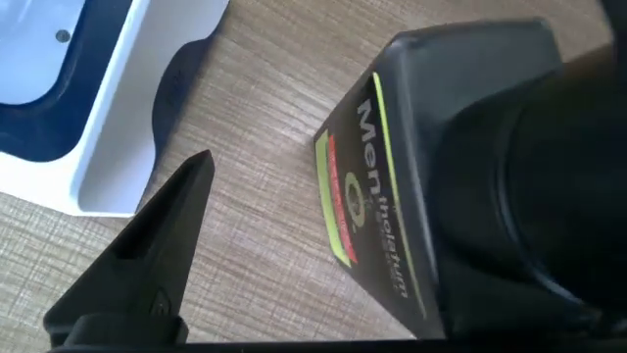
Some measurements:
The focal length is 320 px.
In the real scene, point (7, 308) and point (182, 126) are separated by 10.4 cm, point to point.
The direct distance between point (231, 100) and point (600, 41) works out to 21.3 cm.
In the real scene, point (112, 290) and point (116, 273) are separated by 0.5 cm, point to point.
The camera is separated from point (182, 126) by 14.7 cm.
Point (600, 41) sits 18.6 cm from the camera.
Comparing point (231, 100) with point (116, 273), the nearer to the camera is point (116, 273).
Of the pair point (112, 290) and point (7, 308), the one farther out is point (7, 308).
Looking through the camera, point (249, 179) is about 15.1 cm away.
